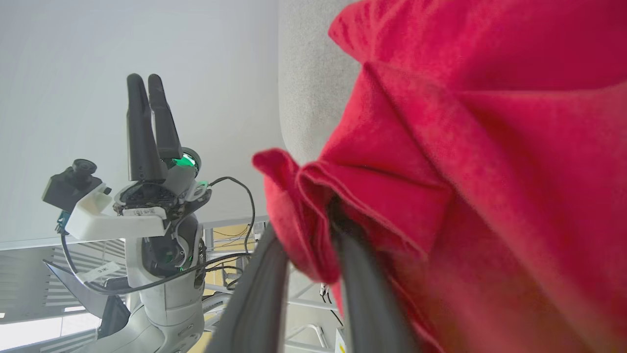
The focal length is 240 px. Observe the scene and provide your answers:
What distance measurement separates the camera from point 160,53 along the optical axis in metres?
0.512

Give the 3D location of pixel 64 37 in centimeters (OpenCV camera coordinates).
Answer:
(-52.8, -29.3, 47.5)

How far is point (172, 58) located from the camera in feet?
1.703

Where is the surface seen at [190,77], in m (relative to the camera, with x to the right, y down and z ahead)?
(-0.277, -0.221, 0.537)

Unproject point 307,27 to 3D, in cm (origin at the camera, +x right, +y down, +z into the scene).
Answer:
(-0.6, -16.1, 25.9)

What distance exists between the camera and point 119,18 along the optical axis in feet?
1.602

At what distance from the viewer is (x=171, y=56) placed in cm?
51.8

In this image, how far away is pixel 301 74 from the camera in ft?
0.938

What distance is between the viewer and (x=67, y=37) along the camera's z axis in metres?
0.476

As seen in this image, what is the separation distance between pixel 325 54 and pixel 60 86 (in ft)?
2.092

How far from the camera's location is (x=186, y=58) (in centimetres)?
52.6

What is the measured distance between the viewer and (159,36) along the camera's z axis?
1.654 feet

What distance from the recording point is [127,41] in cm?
49.6
